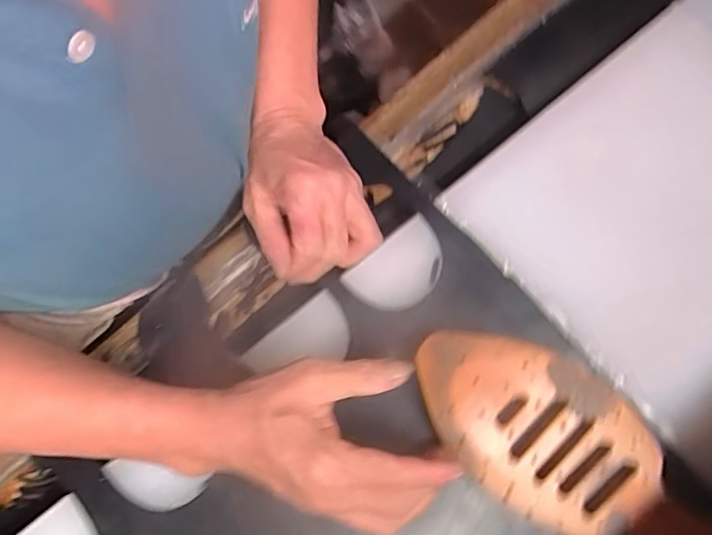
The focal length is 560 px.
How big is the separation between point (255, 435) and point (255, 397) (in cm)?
2.2

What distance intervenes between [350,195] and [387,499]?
0.20 meters

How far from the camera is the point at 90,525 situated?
1.237ft

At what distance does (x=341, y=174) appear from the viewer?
1.308 ft

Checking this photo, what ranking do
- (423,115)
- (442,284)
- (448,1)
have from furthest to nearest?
1. (448,1)
2. (423,115)
3. (442,284)

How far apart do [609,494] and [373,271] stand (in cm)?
20.8

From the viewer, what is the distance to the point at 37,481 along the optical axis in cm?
42.8

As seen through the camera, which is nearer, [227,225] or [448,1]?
[227,225]

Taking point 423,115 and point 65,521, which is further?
point 423,115

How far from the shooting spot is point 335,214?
39.7 centimetres

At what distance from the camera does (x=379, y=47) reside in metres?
1.23

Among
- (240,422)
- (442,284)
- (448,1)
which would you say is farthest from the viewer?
(448,1)

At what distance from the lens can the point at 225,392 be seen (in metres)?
0.34

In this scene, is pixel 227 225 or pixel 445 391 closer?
pixel 445 391

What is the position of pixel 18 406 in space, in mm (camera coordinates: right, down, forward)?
(-203, 83, 324)

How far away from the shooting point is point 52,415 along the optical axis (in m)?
0.33

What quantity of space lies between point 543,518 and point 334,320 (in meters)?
0.18

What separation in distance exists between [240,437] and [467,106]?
334 mm

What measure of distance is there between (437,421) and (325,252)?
13.6 centimetres

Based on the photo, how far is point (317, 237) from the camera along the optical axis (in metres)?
0.39

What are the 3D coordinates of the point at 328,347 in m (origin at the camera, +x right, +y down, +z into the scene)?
(-0.020, 0.057, 0.400)

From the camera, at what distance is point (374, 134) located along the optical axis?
0.46 m

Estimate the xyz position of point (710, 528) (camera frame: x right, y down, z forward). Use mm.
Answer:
(224, 165, 373)
